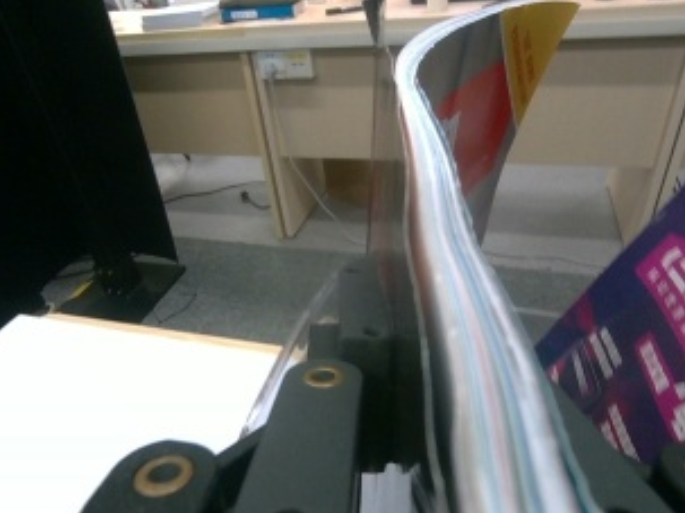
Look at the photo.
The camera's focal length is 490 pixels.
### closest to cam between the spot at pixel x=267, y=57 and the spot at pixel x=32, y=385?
the spot at pixel x=32, y=385

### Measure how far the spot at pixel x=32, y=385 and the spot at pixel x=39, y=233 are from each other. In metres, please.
1.19m

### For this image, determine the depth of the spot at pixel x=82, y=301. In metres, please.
1.54m

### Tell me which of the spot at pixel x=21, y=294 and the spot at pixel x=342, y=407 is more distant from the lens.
the spot at pixel x=21, y=294

